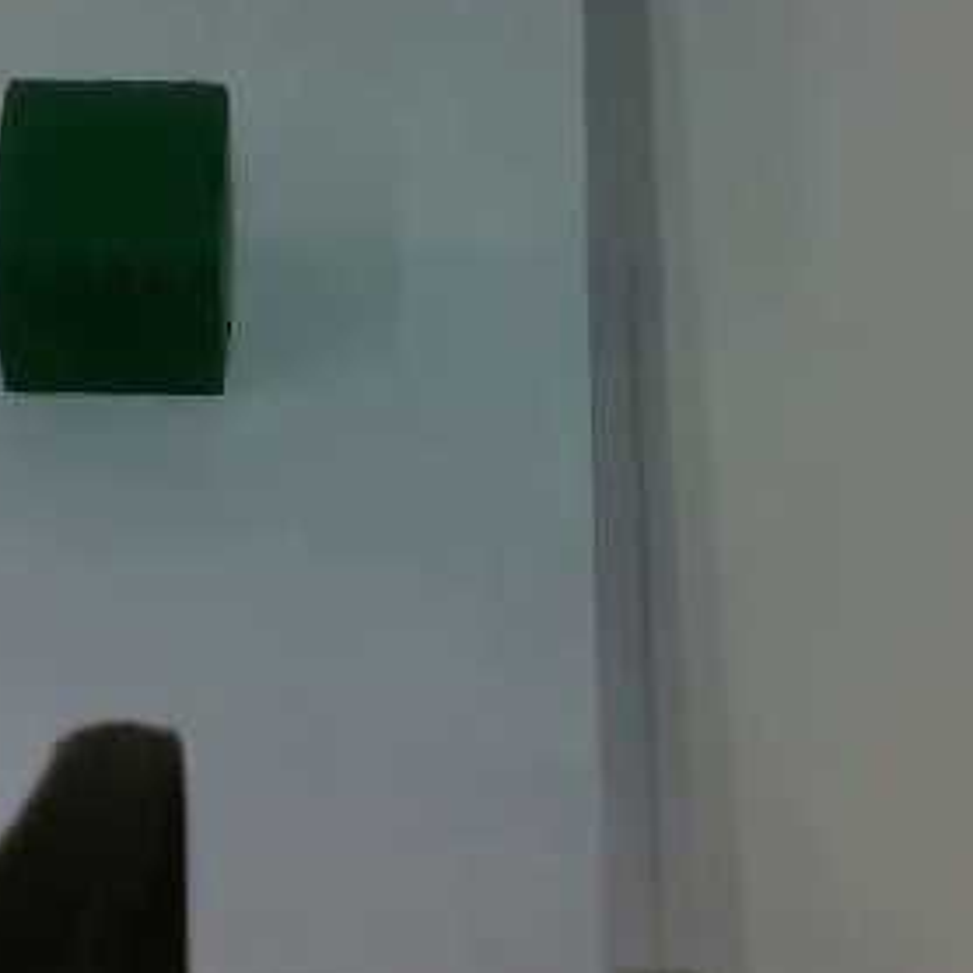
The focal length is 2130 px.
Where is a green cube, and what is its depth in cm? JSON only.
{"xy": [110, 239], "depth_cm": 43.5}
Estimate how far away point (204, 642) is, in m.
0.432
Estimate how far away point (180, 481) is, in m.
0.458
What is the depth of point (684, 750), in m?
0.415
